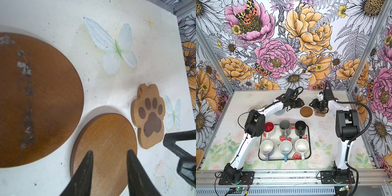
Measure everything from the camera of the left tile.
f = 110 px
fingertips to the tan paw-shaped coaster near (149, 118), forward component along the gripper's axis only? (Unit: centimetres) No need to be exact.
12 cm
The tan paw-shaped coaster near (149, 118) on the left side of the tool? (Y/N)
N
